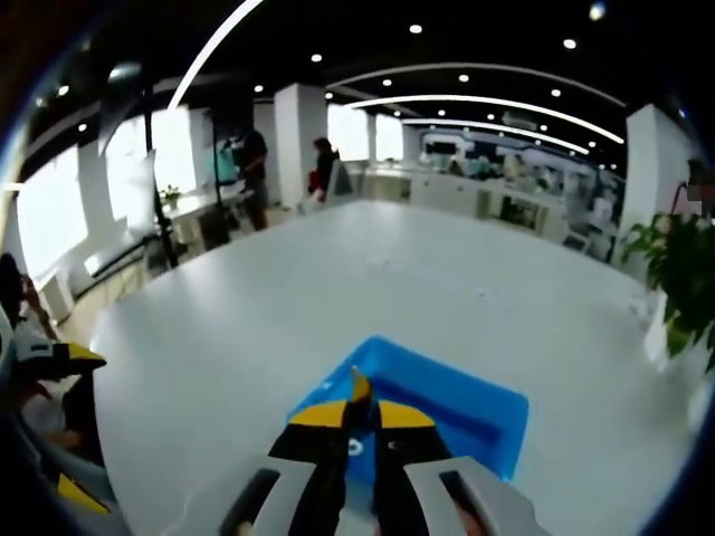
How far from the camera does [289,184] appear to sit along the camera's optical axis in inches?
138.00

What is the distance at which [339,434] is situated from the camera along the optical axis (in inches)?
2.74

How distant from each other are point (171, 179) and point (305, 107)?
2.383 m

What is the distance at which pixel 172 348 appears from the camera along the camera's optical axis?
263 millimetres

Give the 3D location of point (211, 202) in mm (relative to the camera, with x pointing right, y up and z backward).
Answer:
(-1177, 641, -1522)

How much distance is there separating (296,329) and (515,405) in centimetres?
27.9

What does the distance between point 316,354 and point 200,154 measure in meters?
4.221

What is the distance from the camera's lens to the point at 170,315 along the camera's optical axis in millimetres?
331

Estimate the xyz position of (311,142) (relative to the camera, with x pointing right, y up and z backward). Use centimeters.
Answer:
(-77.1, 221.4, -316.7)

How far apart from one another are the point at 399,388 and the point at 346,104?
5346 mm

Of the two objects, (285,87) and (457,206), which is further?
(285,87)

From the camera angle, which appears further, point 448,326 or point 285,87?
point 285,87

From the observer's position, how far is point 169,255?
617 mm

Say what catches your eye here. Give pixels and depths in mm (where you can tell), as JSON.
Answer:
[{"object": "tweezers", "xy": [360, 386]}, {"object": "container", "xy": [458, 407], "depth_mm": 191}]

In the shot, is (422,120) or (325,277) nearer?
(325,277)

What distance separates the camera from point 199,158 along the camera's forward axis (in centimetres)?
279.4

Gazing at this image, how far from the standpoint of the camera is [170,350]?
0.261m

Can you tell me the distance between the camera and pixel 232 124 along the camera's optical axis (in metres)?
1.148
